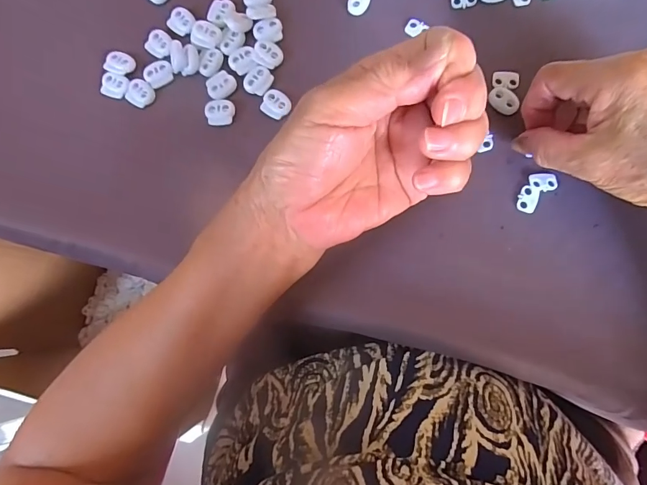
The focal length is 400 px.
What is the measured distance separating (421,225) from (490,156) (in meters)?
0.07

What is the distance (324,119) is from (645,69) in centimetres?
16.3

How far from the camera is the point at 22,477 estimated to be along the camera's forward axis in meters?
0.23

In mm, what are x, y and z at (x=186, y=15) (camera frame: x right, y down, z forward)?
(-106, -177, 320)

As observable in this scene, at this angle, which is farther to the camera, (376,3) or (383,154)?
(376,3)

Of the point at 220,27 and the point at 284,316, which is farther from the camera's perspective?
the point at 220,27

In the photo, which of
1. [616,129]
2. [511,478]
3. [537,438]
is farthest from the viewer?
[537,438]

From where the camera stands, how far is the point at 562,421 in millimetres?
273

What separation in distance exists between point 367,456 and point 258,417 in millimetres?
97

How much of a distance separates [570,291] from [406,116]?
0.559ft

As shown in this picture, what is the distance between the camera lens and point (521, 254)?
266mm

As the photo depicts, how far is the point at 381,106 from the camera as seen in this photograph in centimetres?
17.2

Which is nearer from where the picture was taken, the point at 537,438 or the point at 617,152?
the point at 617,152

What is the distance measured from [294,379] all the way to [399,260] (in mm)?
122

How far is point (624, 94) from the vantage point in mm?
194

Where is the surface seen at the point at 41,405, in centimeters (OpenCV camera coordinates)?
(-16.7, 9.7, 25.0)

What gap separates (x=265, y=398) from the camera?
305 millimetres

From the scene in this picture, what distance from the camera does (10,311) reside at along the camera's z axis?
2.116ft

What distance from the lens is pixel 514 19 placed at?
29.1cm

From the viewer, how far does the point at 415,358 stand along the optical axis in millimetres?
283

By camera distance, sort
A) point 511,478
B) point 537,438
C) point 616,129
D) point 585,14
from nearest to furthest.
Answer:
point 616,129 < point 511,478 < point 537,438 < point 585,14

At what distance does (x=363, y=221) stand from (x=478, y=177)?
0.12 metres

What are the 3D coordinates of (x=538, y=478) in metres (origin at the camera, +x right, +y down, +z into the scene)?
(0.128, 0.141, 0.231)
